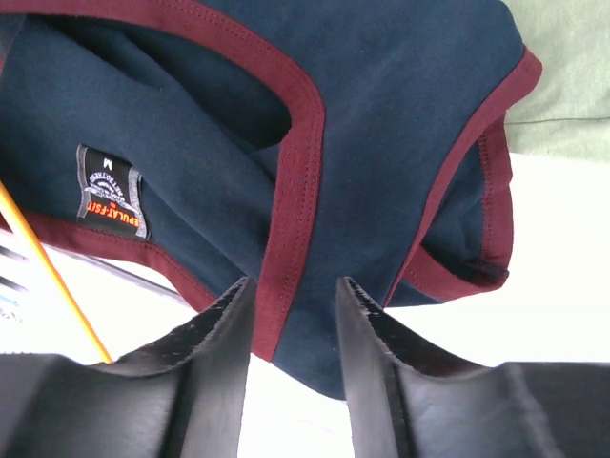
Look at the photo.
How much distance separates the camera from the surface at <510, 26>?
14.7 centimetres

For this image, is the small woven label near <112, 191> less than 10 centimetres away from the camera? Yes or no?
no

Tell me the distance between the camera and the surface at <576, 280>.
20.6 centimetres

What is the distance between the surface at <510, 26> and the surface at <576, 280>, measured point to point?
14.2 centimetres

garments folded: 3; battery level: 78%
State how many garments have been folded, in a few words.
3 garments

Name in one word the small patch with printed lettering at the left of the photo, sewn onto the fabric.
Label

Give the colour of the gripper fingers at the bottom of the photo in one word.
Black

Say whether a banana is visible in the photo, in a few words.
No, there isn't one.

